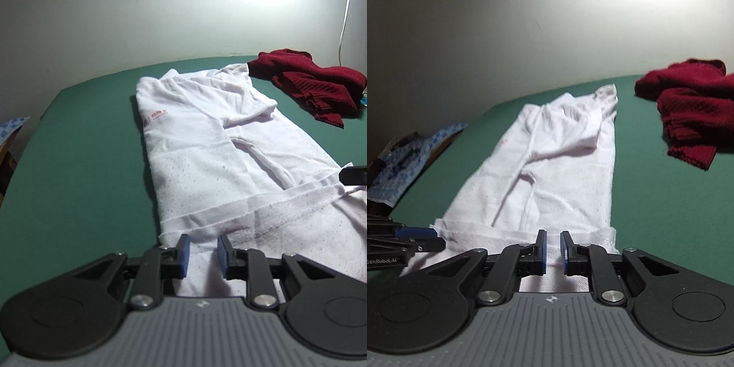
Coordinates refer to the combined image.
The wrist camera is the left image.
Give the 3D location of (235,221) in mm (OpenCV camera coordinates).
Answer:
(44, 32, 174)

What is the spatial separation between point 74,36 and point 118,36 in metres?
0.134

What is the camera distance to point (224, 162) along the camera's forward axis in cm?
22.6

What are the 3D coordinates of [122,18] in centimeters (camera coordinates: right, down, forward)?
(-18.6, -46.5, 44.3)

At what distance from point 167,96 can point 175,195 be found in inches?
8.67

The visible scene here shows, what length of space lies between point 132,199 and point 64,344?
7.60 inches

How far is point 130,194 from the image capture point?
0.762 ft

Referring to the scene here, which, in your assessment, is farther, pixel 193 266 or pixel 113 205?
pixel 113 205

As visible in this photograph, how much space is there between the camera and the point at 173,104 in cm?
32.8

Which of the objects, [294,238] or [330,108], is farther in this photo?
[330,108]

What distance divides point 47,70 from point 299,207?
0.715 m

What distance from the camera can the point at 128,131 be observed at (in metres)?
0.317

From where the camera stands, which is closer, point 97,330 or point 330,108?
point 97,330

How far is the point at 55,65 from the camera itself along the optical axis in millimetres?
476

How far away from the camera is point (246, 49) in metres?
0.593

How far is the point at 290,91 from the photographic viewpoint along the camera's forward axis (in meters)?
0.380

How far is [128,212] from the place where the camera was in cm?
21.5

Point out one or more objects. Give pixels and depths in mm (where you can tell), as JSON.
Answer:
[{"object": "green table", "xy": [85, 147], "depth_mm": 303}, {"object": "white cord", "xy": [343, 30]}]
